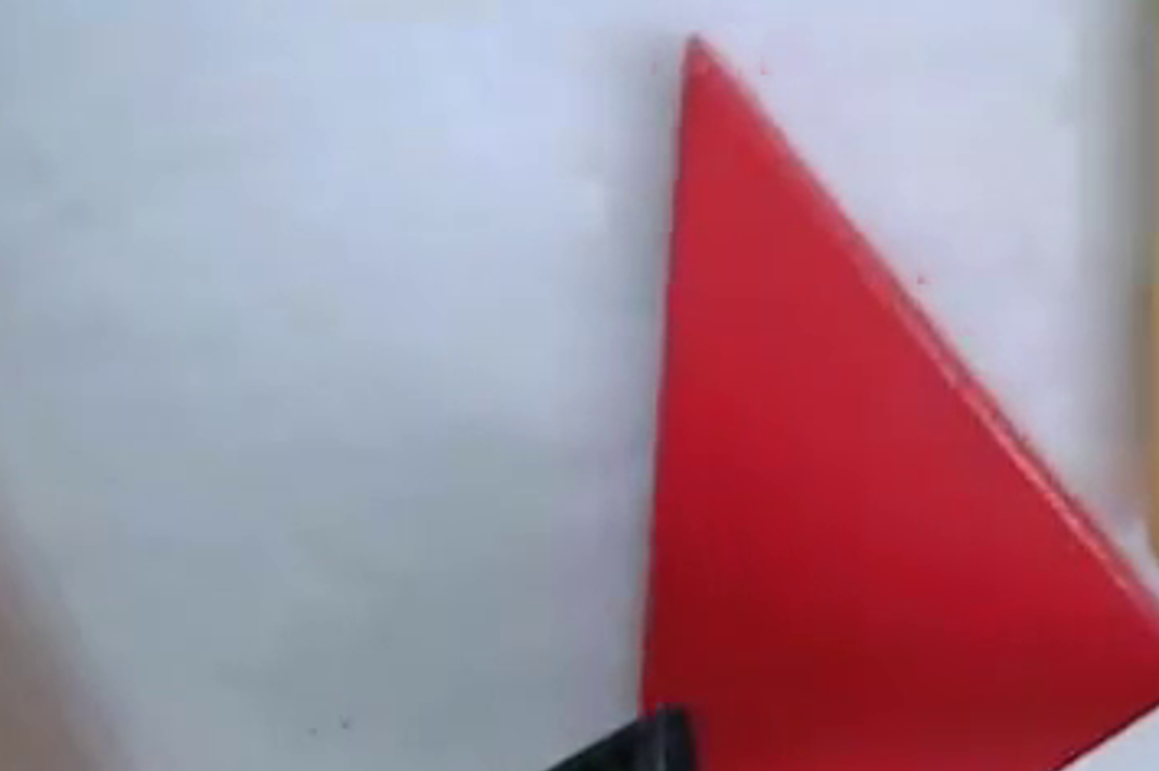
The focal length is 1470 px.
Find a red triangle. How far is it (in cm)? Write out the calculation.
Location: (896, 628)
Edges: (656, 543), (1125, 564)
Apparent span = sqrt((1125 - 656)**2 + (564 - 543)**2) = 469 px
Actual span ~ 4.0 cm
Depth = focal length * actual span / apparent span = 1470 * 4.0 / 469 = 12.5 cm
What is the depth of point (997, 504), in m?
0.12
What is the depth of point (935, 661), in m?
0.13
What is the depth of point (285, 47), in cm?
11.4
